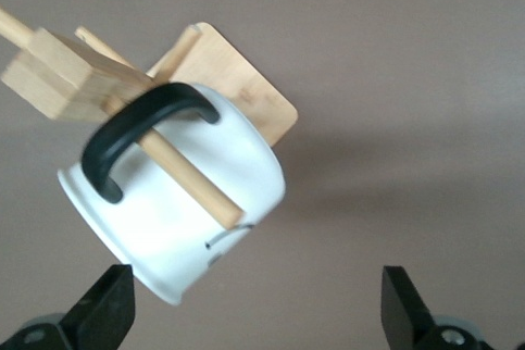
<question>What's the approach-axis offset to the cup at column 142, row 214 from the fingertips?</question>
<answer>3.7 centimetres</answer>
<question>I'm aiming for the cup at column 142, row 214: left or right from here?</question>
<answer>left</answer>
